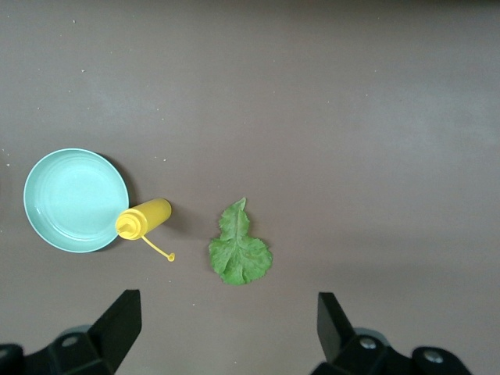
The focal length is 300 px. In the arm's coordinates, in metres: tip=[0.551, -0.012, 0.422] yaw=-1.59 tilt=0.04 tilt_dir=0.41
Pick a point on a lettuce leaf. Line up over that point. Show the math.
Lettuce leaf: pixel (239, 251)
Where the gripper would land: (247, 201)
Error right in the picture ≈ -0.017 m
Error up in the picture ≈ -0.096 m
Picture right, in the arm's axes = (cos(yaw), sin(yaw)) = (cos(-1.59), sin(-1.59)) = (-0.019, -1.000)
Picture up, in the arm's axes = (-sin(yaw), cos(yaw)) = (1.000, -0.019)
Move = error right × picture right + error up × picture up = -0.017 × (-0.019, -1.000) + (-0.096) × (1.000, -0.019) = (-0.096, 0.019) m
Target = tip + move = (0.551, -0.012) + (-0.096, 0.019) = (0.455, 0.007) m
Length of the move = √((-0.096)² + 0.019²) = 0.098 m
Lined up before the move (within 0.02 m)? 0.098 ≥ 0.02, so no
